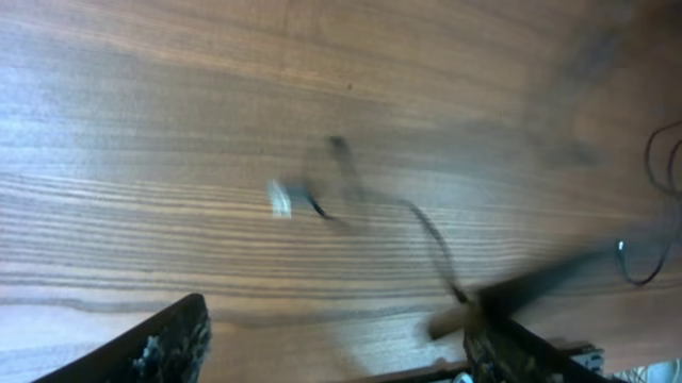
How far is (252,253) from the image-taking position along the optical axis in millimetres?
369

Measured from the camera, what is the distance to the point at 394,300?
1.434 feet

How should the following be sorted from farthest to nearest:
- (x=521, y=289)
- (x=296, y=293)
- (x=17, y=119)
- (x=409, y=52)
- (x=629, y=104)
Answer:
(x=629, y=104)
(x=521, y=289)
(x=409, y=52)
(x=296, y=293)
(x=17, y=119)

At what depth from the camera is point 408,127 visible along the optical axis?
0.44 meters

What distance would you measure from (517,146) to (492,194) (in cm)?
8.5

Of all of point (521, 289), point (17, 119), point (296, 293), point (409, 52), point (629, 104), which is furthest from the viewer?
point (629, 104)

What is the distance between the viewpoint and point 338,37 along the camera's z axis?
401 millimetres

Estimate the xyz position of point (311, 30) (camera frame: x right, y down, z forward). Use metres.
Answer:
(-0.034, -0.183, 0.389)

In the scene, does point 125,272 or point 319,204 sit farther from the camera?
point 319,204

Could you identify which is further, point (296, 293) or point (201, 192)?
point (296, 293)

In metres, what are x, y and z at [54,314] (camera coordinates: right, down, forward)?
(-0.256, 0.109, 0.306)

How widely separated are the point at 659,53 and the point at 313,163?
28.00 inches

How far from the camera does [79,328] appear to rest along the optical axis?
313mm

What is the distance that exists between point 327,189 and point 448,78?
0.743 ft

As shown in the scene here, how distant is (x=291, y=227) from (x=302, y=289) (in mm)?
73

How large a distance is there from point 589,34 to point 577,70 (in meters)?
0.07

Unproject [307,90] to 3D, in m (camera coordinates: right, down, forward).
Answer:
(-0.038, -0.114, 0.388)

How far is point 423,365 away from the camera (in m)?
0.46

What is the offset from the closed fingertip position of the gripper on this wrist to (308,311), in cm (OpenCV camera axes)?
(-3.7, 10.2, 29.9)

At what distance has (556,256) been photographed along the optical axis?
547 millimetres

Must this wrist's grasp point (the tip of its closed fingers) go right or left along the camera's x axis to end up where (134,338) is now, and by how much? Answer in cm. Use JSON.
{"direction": "left", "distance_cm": 3.9}

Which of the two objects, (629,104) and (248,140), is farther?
(629,104)

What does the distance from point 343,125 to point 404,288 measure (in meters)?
0.22

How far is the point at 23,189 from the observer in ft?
0.97

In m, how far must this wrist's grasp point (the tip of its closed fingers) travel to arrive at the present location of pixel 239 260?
0.29

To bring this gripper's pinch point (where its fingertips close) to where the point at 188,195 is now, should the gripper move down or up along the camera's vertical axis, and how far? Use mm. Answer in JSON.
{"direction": "up", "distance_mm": 31}

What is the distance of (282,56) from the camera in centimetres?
37.7
